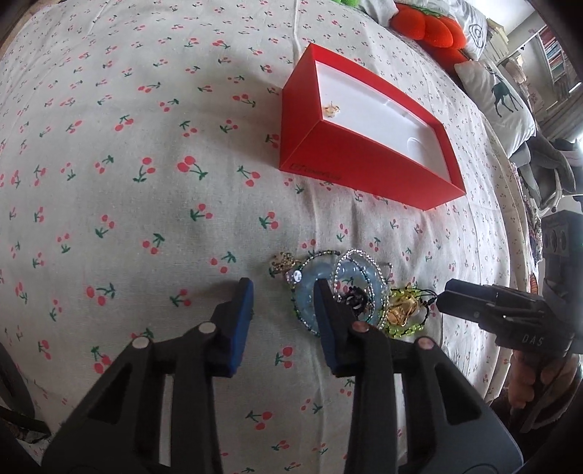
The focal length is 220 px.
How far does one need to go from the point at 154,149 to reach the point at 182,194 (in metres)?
0.04

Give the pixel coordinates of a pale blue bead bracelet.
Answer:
(306, 302)

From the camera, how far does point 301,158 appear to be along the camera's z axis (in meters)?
0.14

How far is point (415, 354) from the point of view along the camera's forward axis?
6.1cm

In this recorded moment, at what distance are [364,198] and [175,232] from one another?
0.468 feet

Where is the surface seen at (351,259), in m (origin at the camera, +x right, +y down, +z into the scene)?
(0.049, 0.021, 0.152)

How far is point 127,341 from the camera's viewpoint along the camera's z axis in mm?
87

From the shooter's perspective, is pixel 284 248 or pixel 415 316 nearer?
pixel 284 248

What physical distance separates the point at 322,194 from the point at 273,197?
0.04m

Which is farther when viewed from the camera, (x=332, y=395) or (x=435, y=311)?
(x=435, y=311)

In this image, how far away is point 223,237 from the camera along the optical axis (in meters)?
0.12

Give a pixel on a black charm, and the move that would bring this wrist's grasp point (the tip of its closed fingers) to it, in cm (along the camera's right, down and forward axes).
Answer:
(355, 297), offset (4.7, 0.9, 0.3)

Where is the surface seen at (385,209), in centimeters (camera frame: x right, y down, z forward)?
(9.0, -1.7, 18.0)

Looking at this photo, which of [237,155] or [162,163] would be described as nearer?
[162,163]

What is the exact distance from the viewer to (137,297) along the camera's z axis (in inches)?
3.76

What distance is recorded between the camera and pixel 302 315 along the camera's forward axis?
0.419 feet

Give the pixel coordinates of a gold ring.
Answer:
[402,310]

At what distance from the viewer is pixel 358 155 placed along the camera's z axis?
0.13 meters

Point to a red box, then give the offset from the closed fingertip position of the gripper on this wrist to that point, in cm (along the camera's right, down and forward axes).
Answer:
(364, 160), offset (5.4, -8.0, 0.4)

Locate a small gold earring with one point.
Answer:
(332, 109)

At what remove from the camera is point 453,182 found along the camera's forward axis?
177 mm

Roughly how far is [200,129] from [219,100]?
0.114 feet
